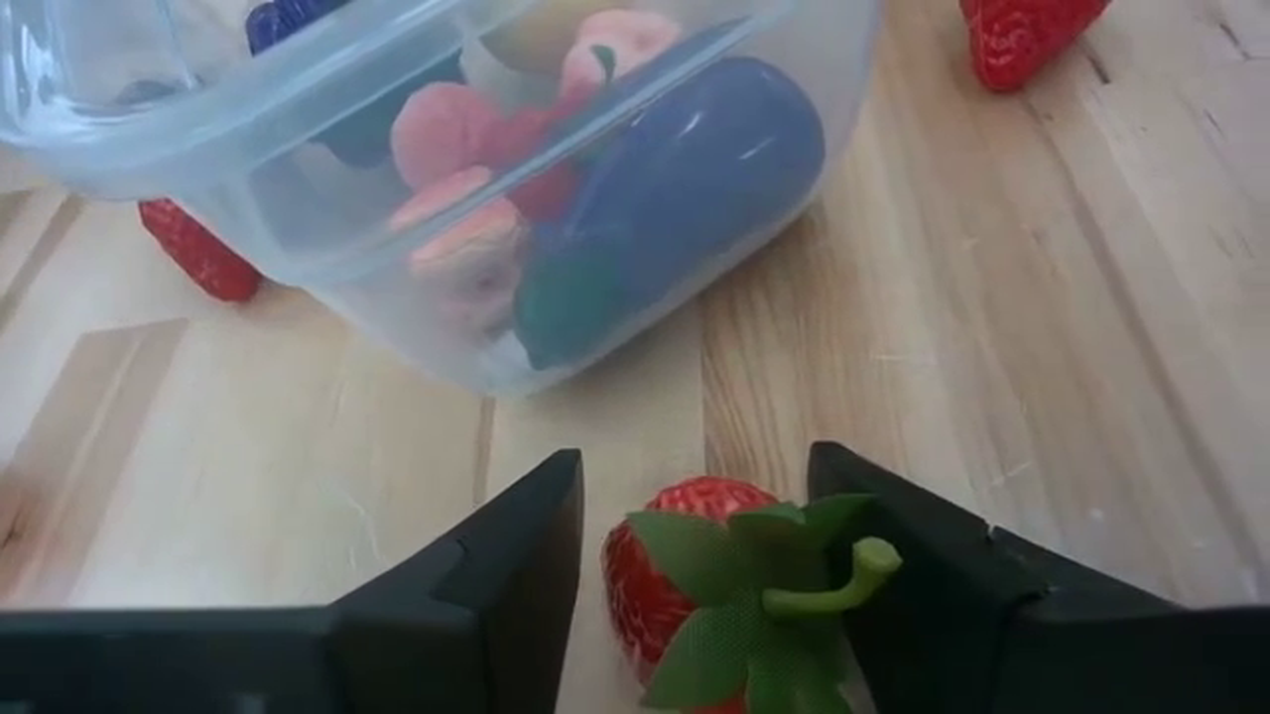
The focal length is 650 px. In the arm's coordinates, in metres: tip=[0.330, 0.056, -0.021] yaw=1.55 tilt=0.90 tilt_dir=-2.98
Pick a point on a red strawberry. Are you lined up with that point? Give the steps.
Red strawberry: at (707, 584)
Going straight down, the gripper lands at: (704, 481)
Error right in the picture ≈ 0.002 m
Error up in the picture ≈ -0.022 m
Picture right, in the arm's axes = (cos(yaw), sin(yaw)) = (cos(1.55), sin(1.55)) = (0.021, 1.000)
Picture up, in the arm's axes = (-sin(yaw), cos(yaw)) = (-1.000, 0.021)
Move = error right · picture right + error up · picture up = 0.002 · (0.021, 1.000) + (-0.022) · (-1.000, 0.021) = (0.022, 0.002) m
Goal = tip + move = (0.330, 0.056) + (0.022, 0.002) = (0.352, 0.058) m
Distance to move = √(0.022² + 0.002²) = 0.022 m
Lined up (within 0.02 m)? 0.022 ≥ 0.02, so no
